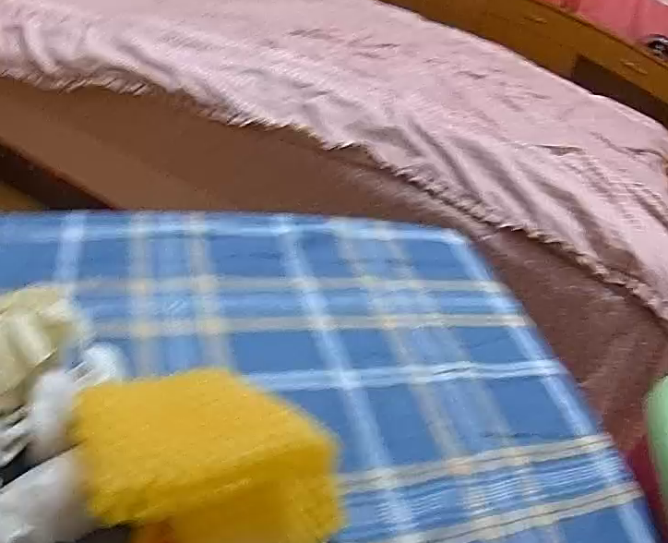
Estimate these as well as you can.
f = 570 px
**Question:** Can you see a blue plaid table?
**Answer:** Yes.

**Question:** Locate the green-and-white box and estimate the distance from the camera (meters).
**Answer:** I can't tell, because I don't see any green-and-white box.

